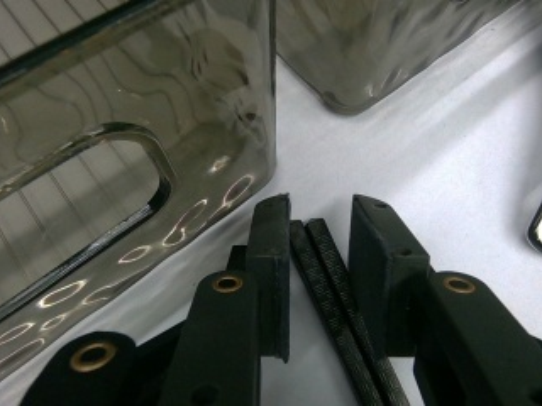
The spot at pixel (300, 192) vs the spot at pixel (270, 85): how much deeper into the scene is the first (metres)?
0.040 meters.
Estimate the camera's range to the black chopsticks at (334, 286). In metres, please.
0.108 meters.
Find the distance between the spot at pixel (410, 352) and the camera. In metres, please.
0.073 meters.
